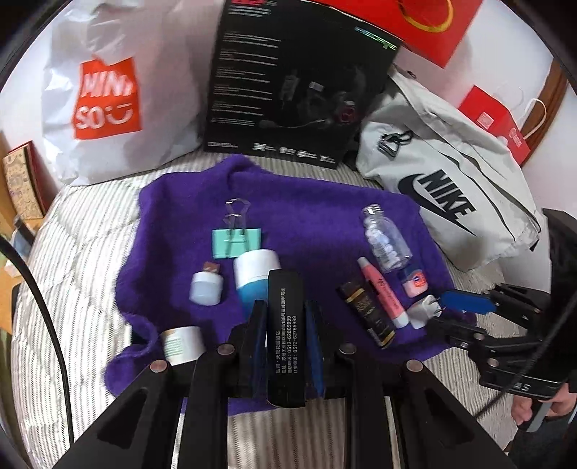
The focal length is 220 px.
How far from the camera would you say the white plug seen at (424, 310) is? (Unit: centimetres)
about 19.5 cm
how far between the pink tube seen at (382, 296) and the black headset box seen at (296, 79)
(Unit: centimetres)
about 26.3 cm
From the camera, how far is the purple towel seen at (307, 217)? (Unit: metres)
about 0.252 m
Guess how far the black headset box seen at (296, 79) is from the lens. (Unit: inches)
about 8.0 in
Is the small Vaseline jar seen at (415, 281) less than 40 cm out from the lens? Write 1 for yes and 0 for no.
1
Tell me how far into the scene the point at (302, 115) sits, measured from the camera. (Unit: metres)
about 0.249 m
